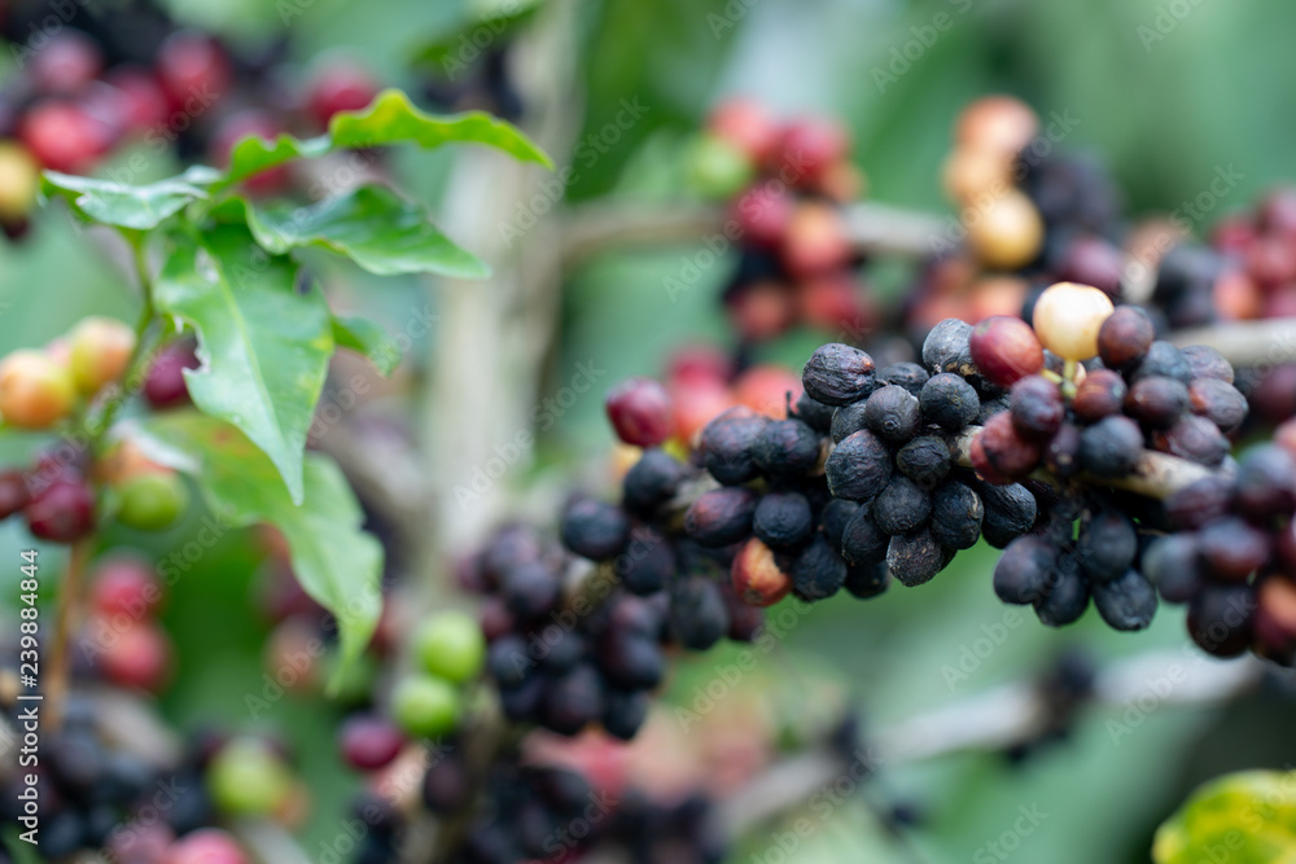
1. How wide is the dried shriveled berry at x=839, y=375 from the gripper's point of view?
Approximately 11 mm
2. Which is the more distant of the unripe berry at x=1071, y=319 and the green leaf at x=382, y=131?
The green leaf
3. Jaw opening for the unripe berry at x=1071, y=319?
Approximately 11 mm
